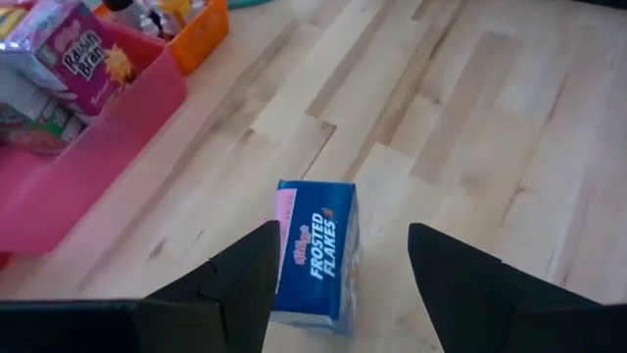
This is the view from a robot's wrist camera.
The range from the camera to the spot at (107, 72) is 33 cm.
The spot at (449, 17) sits 39 cm from the camera.
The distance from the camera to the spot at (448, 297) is 8 cm.
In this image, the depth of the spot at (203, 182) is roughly 33 cm.
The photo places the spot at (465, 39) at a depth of 37 cm.
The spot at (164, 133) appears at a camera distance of 36 cm.
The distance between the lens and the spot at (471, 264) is 7 cm.
